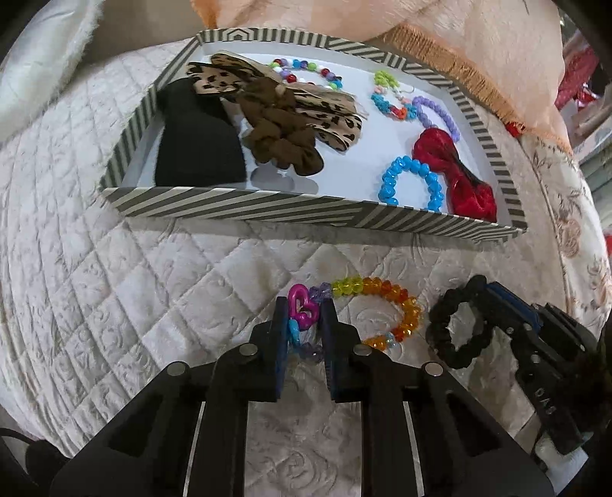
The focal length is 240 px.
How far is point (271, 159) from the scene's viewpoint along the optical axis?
0.119 metres

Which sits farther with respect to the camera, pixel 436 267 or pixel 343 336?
pixel 436 267

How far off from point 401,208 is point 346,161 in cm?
6.7

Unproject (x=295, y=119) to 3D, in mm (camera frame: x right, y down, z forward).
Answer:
(-4, -79, 127)

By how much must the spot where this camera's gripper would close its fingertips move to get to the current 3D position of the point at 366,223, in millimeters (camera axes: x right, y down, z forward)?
(38, -51, 5)

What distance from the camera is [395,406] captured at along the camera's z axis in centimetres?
5.2

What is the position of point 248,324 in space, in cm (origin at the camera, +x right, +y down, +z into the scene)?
(-2.8, 3.9, 11.8)

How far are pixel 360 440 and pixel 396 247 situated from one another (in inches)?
4.96

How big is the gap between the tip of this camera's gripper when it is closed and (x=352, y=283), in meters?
0.033

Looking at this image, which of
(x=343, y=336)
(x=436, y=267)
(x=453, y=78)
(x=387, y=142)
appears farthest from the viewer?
(x=453, y=78)

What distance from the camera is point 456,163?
0.548 ft

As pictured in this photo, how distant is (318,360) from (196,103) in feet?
0.547

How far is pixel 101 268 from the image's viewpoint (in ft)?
0.357

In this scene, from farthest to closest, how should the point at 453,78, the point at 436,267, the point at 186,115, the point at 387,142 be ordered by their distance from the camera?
the point at 453,78, the point at 387,142, the point at 436,267, the point at 186,115

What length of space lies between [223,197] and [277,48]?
0.733 ft

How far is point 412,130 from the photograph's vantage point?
19.4 cm

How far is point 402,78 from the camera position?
22.4cm

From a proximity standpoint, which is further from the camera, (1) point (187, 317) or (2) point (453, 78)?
(2) point (453, 78)

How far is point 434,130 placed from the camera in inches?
7.05

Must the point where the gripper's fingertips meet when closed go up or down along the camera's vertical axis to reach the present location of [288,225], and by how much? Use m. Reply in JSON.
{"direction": "up", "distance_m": 0.050}

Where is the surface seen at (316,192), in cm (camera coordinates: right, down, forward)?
(0.9, -3.7, 14.9)

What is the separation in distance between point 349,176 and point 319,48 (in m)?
0.184

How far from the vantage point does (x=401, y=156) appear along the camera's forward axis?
0.580 feet

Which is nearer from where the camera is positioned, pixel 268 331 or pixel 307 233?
pixel 268 331

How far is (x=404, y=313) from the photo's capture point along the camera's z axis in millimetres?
135

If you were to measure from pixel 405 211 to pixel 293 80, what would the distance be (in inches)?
5.96

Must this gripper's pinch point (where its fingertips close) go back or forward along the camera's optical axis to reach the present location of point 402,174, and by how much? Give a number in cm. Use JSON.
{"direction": "forward", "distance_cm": 3.9}
